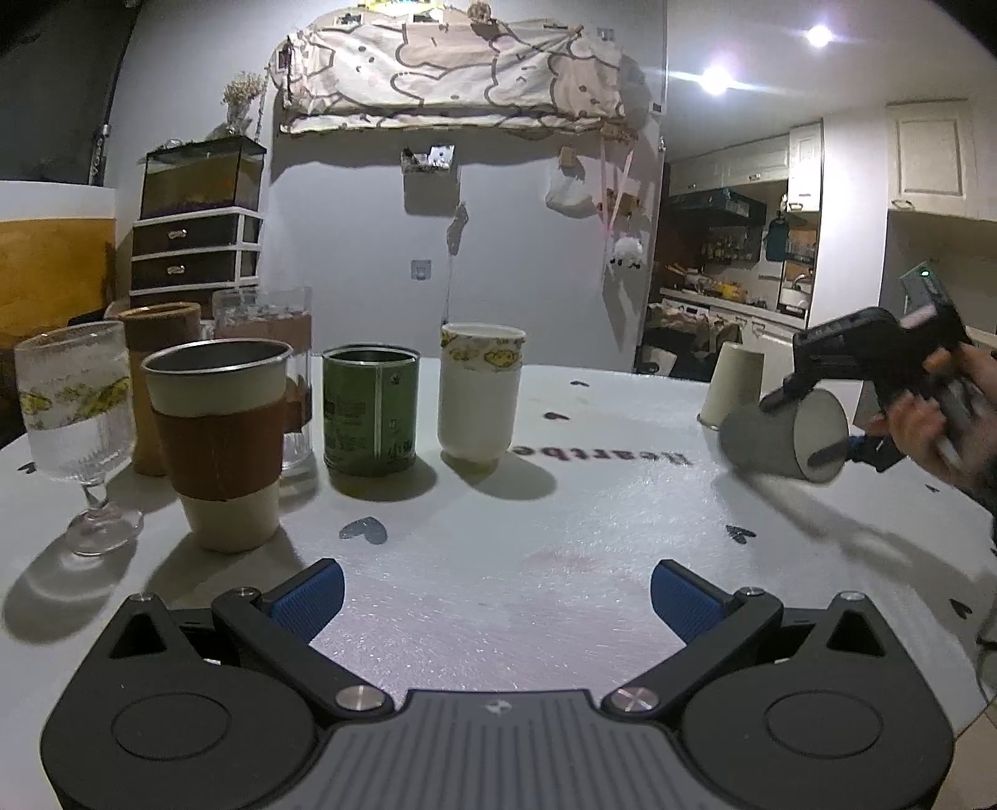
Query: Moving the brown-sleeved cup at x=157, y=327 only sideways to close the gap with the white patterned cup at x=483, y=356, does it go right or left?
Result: right
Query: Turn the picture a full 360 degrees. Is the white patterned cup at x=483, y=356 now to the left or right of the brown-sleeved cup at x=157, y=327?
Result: right
